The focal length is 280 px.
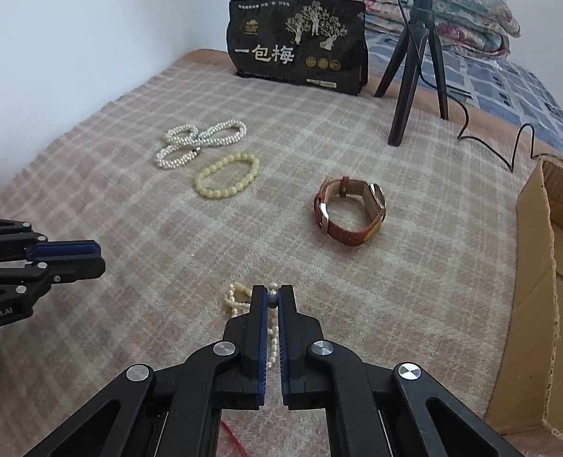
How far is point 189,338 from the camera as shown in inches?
6.62

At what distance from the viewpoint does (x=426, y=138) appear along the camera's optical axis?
30.6cm

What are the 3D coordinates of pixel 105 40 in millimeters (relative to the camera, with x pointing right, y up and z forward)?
(-320, 344, 352)

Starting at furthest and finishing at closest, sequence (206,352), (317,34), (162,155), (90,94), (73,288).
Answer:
(90,94) → (317,34) → (162,155) → (73,288) → (206,352)

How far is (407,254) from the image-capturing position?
0.20 meters

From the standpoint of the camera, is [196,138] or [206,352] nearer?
[206,352]

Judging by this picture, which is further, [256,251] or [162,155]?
[162,155]

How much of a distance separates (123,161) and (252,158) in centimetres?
16.1

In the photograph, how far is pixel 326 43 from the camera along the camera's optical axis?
34.4 centimetres

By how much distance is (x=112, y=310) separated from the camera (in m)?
0.18

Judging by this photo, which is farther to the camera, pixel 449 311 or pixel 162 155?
pixel 162 155

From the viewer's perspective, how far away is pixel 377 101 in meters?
0.37

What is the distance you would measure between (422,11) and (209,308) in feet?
1.23

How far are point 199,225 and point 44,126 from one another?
395 mm

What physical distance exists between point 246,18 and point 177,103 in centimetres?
18.8

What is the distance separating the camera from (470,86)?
1.639ft

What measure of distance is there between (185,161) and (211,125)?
0.247 ft

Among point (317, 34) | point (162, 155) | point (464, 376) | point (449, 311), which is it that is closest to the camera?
point (464, 376)

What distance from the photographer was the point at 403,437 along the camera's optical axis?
1.98 inches

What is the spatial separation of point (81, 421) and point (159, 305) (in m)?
0.15

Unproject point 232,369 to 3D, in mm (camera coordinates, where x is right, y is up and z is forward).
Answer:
(-14, -41, 74)

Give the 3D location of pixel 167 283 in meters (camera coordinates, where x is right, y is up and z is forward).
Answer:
(-0.085, -0.042, 0.195)

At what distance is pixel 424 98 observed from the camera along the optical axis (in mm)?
379
